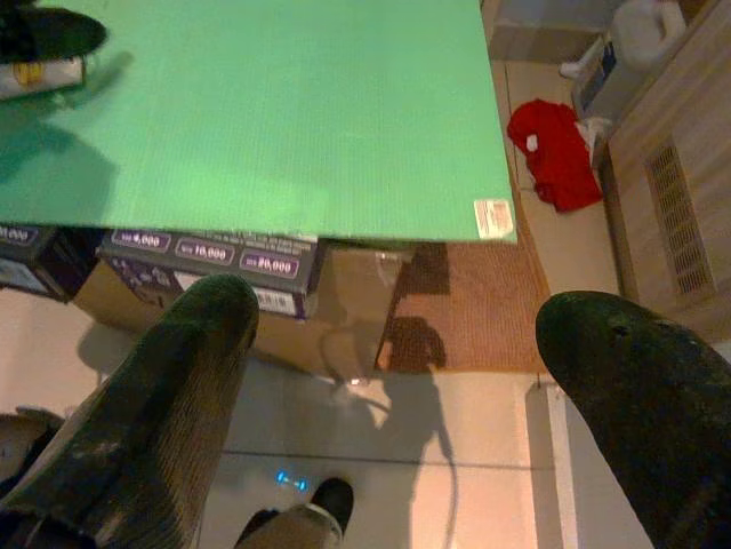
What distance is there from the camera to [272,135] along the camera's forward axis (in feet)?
1.016

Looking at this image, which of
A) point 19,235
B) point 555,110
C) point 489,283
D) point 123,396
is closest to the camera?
point 123,396

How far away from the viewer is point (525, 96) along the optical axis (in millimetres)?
998

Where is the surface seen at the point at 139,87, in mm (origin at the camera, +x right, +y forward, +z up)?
(-156, 323, 129)

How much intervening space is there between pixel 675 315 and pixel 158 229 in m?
0.678

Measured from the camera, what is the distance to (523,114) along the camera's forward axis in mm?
961

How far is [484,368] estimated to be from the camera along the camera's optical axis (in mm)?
773

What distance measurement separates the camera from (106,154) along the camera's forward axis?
0.296 metres

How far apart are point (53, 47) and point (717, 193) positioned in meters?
0.710

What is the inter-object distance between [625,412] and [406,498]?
693 millimetres

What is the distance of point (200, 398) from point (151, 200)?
0.807ft

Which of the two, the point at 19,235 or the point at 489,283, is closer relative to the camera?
the point at 19,235

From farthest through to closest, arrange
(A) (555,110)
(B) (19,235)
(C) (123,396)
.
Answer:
(A) (555,110)
(B) (19,235)
(C) (123,396)

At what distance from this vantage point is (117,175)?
29.0 cm

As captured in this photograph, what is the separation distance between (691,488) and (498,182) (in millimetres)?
258

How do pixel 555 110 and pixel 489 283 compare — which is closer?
pixel 489 283

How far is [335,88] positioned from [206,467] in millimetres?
304

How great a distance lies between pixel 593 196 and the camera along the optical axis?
0.897 m

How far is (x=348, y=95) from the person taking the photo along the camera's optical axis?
12.94 inches

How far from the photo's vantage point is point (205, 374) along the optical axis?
72 mm

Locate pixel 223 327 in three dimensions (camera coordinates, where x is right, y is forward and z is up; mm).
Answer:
(-25, 83, -10)

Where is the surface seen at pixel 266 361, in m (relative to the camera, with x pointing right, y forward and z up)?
(-0.159, 0.763, -0.146)

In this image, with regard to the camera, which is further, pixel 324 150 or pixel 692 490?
pixel 324 150
